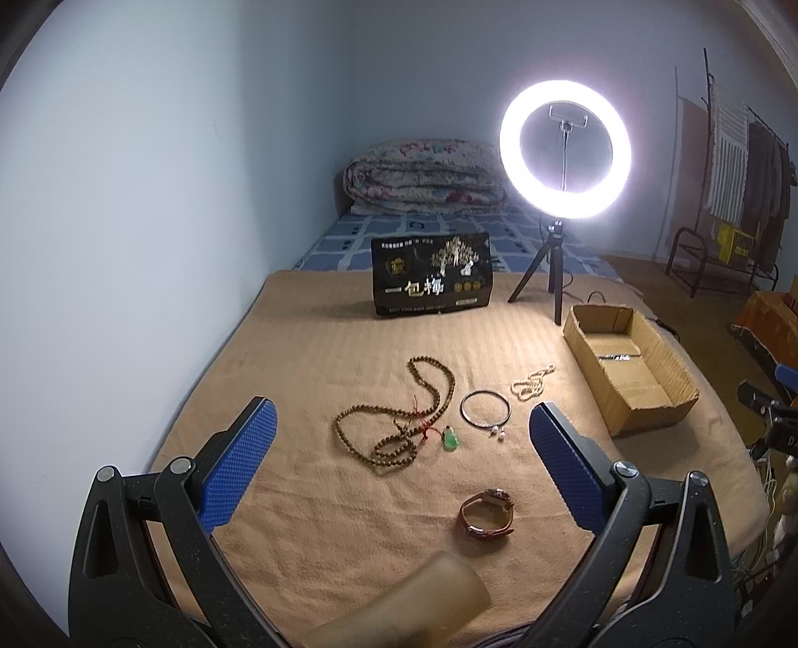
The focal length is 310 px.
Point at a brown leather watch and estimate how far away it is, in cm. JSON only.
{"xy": [499, 498], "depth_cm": 27.5}
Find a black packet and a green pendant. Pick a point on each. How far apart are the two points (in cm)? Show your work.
Black packet: pixel (442, 273), depth ~ 58.4 cm
Green pendant: pixel (450, 441), depth ~ 35.9 cm
Offset in the image plane ~ 23.9 cm
Depth offset = 58.4 - 35.9 = 22.5 cm
Total distance = sqrt(offset in the image plane**2 + depth offset**2) = sqrt(23.9**2 + 22.5**2) = 32.8 cm
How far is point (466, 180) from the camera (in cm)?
118.7
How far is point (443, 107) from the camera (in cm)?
138.9
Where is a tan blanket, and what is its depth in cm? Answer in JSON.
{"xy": [319, 534], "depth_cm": 25.9}
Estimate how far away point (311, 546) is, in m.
0.246
